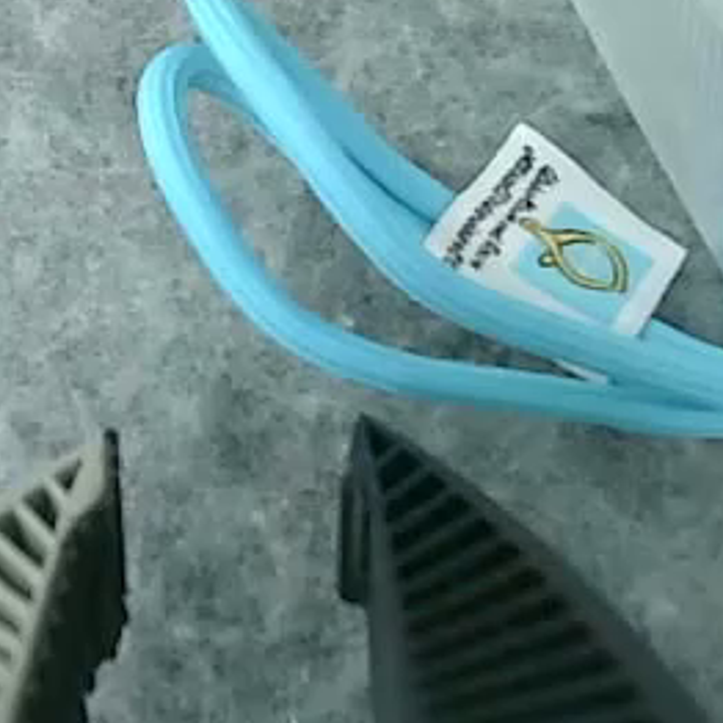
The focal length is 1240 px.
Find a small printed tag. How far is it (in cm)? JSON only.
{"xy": [539, 233], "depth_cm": 16.7}
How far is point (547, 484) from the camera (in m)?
0.160
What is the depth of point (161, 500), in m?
0.164
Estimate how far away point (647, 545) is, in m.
0.156
